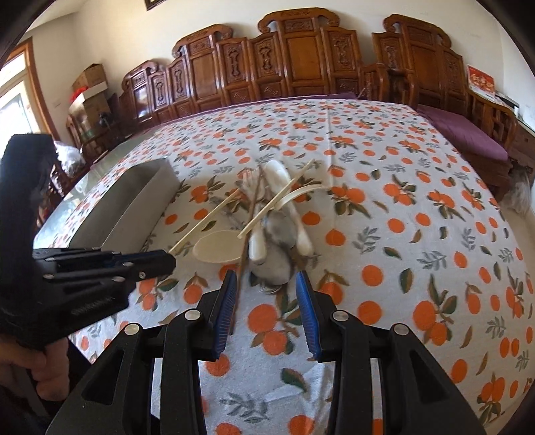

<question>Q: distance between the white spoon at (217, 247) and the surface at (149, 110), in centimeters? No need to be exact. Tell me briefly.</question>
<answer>The distance is about 189 cm.</answer>
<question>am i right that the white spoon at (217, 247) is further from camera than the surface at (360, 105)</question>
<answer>no</answer>
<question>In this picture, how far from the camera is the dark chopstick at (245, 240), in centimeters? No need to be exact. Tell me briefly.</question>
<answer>Approximately 19 cm.</answer>
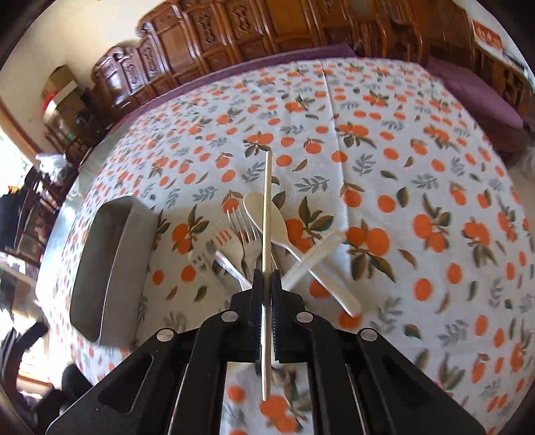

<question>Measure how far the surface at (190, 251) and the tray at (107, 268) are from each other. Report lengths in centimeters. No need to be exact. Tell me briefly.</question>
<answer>Looks like 19 cm.</answer>
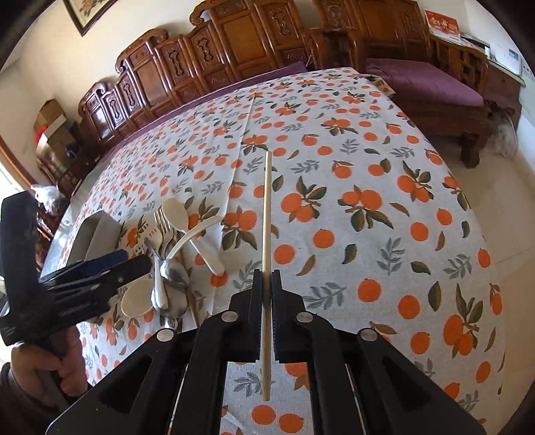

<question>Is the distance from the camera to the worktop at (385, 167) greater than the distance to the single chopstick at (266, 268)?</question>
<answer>yes</answer>
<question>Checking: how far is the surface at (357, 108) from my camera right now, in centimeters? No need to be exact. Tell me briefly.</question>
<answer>30 cm, roughly.</answer>
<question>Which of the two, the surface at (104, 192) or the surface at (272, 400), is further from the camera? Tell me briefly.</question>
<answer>I'd go with the surface at (104, 192).</answer>
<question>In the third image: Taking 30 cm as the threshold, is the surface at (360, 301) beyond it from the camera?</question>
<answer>no</answer>
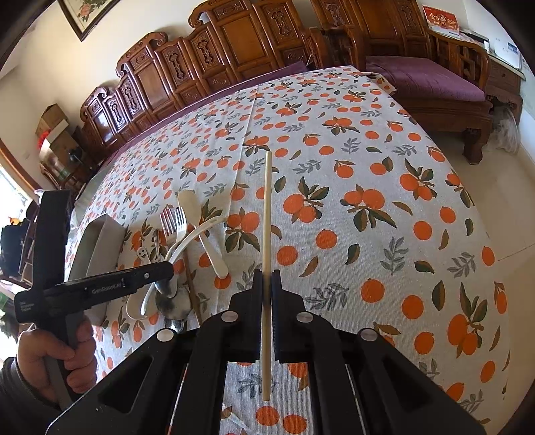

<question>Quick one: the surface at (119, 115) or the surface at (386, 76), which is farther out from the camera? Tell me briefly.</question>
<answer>The surface at (119, 115) is more distant.</answer>
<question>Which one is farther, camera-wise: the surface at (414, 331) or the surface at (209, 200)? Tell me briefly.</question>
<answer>That's the surface at (209, 200).</answer>
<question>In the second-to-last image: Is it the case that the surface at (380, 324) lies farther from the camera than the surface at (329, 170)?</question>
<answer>no</answer>
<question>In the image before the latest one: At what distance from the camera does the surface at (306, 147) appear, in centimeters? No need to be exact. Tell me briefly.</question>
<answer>28 cm.</answer>
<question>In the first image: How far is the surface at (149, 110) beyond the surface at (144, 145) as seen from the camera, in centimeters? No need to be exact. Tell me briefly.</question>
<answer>It's 79 cm farther away.</answer>
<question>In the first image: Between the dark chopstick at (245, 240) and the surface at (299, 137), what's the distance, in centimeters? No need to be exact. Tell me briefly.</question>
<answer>Somewhere around 28 cm.</answer>
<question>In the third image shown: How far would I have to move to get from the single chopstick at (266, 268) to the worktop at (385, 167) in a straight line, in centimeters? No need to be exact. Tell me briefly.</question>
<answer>Close to 20 cm.</answer>
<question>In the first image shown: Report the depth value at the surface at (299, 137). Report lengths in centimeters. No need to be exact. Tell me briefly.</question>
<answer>The camera is 38 cm from the surface at (299, 137).</answer>
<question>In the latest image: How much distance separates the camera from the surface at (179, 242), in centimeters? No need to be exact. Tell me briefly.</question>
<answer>Approximately 26 cm.</answer>
